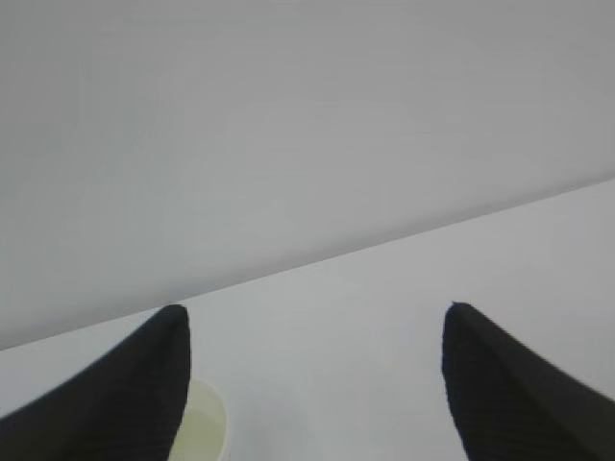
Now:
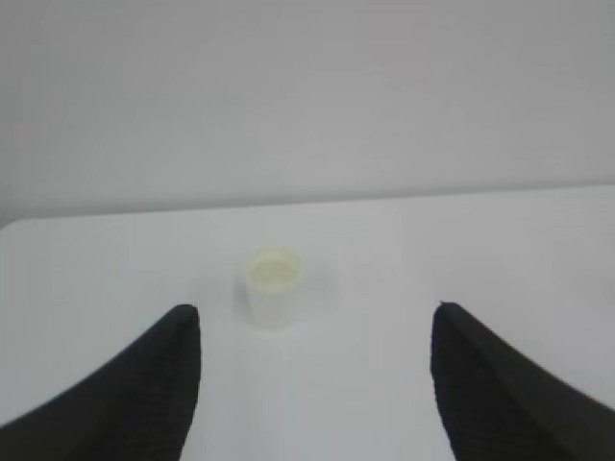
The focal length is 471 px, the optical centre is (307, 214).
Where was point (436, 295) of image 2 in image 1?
hidden
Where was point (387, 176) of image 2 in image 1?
[333, 204]
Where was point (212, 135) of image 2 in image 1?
[32, 188]
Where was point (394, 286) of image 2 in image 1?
[397, 374]
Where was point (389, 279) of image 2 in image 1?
[385, 364]
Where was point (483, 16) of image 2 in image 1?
out of view
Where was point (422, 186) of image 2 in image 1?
[384, 211]
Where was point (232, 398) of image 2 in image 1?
out of view
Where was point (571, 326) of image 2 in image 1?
out of view
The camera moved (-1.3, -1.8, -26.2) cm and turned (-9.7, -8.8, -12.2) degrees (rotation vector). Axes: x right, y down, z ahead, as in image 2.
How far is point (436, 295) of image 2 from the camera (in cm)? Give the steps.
Same point in image 1: hidden, so can't triangulate
Depth ≈ 61.1 cm
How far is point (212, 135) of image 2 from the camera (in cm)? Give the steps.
Same point in image 1: (32, 188)
Lens distortion: small
With the camera's turn undone = (32, 188) rotated by (9.7, 8.8, 12.2) degrees = (133, 63)
Shift in x = 133 − 212 = -79 px
Pixels from centre = 133 − 307 = -174 px
Depth = (focal length × move right − pixels from centre × move ahead) ÷ shift = (471 × (-1.3) − (-174) × (-26.2)) ÷ (-79) = (-612.3 − 4558.8) ÷ (-79) = -5171.1 ÷ (-79) = 65.5 cm
